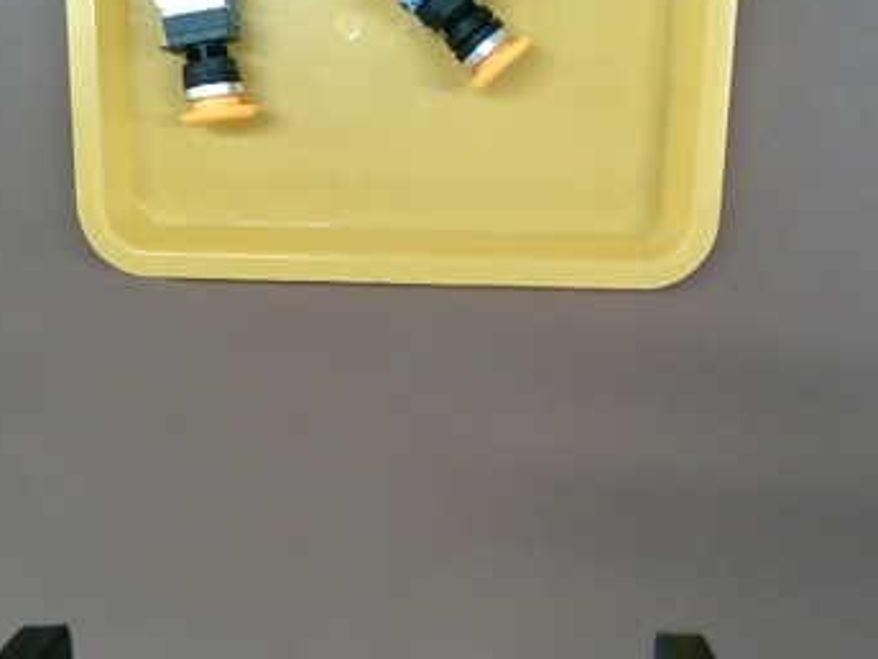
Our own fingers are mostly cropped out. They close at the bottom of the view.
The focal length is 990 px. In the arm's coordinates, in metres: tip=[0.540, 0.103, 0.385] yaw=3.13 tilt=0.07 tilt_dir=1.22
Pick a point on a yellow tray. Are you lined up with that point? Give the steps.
Yellow tray: at (407, 261)
Going straight down, the gripper lands at: (427, 279)
Error right in the image ≈ -0.011 m
Error up in the image ≈ 0.009 m
Image right, in the arm's axes = (cos(yaw), sin(yaw)) = (cos(3.13), sin(3.13)) = (-1.000, 0.012)
Image up, in the arm's axes = (-sin(yaw), cos(yaw)) = (-0.012, -1.000)
Move = error right · image right + error up · image up = -0.011 · (-1.000, 0.012) + 0.009 · (-0.012, -1.000) = (0.011, -0.009) m
Target = tip + move = (0.540, 0.103) + (0.011, -0.009) = (0.551, 0.094) m
Distance to move = √(0.011² + (-0.009)²) = 0.014 m
Lined up (within 0.02 m)? 0.014 < 0.02, so yes
